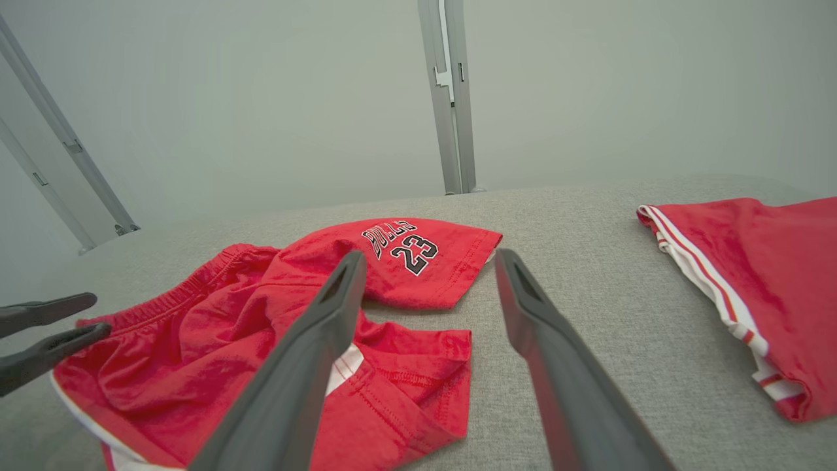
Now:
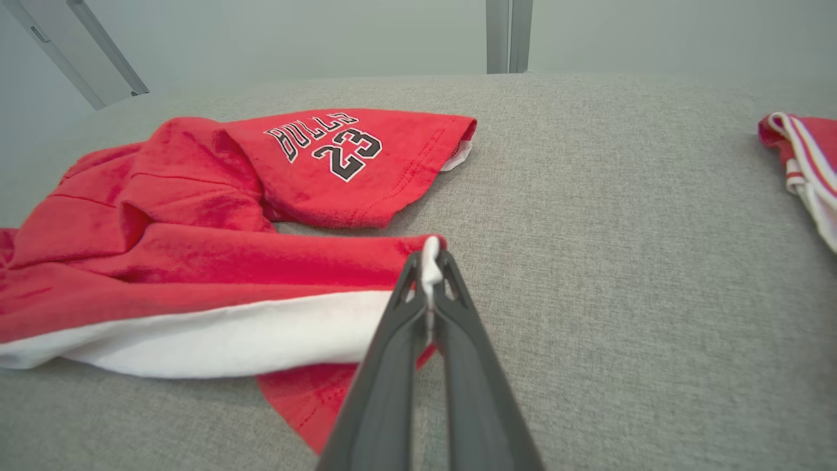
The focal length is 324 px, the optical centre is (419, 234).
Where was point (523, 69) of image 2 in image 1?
[473, 187]
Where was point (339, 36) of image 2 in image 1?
[323, 172]
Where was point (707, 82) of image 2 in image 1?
[602, 188]
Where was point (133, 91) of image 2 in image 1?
[122, 228]
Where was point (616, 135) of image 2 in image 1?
[549, 230]
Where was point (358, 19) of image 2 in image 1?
[339, 160]
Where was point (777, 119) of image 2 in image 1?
[642, 209]
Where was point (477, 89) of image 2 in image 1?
[447, 207]
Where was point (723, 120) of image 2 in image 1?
[615, 212]
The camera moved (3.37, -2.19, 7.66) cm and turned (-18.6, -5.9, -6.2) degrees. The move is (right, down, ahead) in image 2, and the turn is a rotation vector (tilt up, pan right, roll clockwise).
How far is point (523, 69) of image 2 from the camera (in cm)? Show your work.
Match in image 1: (473, 187)
Lens distortion: small
With the camera's turn undone = (473, 187) rotated by (18.6, 5.9, 6.2) degrees = (528, 77)
Parallax in y = 77 - 69 = 8 px, too small to triangulate
Depth by eye ≈ 57.8 cm
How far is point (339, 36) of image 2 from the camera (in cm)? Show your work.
Match in image 1: (323, 172)
Lens distortion: small
With the camera's turn undone = (323, 172) rotated by (18.6, 5.9, 6.2) degrees = (363, 45)
Parallax in x = 363 - 339 = 24 px
Pixels from centre = 363 - 419 = -56 px
Depth = (focal length · move right - pixels from centre · move ahead) / parallax = (324 · 3.37 - (-56) · 7.66) / 24 = (1091.88 - (-428.96)) / 24 = 1520.84 / 24 = 63.4 cm
